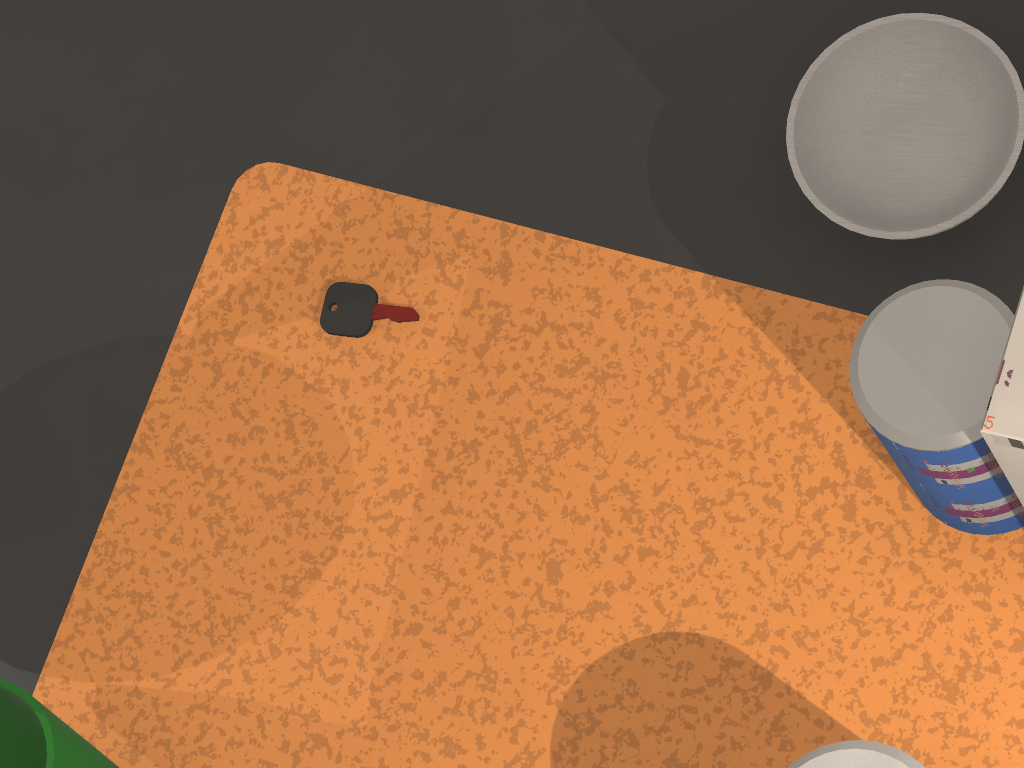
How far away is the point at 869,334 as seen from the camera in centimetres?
127.3

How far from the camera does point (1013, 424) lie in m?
1.16

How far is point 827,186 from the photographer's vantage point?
1413 mm

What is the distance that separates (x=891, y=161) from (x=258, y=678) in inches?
13.28

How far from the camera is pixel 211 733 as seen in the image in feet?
4.71

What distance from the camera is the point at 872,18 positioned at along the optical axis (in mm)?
1448

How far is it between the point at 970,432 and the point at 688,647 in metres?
0.19

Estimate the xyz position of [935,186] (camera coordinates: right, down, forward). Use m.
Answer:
(0.173, -0.080, 1.412)

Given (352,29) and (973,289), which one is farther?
(352,29)

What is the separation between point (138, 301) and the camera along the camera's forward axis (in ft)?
4.95

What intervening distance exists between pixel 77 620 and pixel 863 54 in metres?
0.41

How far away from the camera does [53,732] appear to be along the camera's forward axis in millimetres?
1332

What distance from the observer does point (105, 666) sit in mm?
1459

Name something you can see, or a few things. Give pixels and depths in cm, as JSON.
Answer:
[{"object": "key", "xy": [358, 310], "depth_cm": 147.3}, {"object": "can", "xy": [938, 398], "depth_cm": 125.8}]

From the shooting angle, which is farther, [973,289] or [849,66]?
[849,66]

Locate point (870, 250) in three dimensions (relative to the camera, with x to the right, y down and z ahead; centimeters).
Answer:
(14.7, -5.5, 141.6)

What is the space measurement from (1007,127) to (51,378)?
428 mm

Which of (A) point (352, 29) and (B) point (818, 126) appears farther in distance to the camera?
(A) point (352, 29)
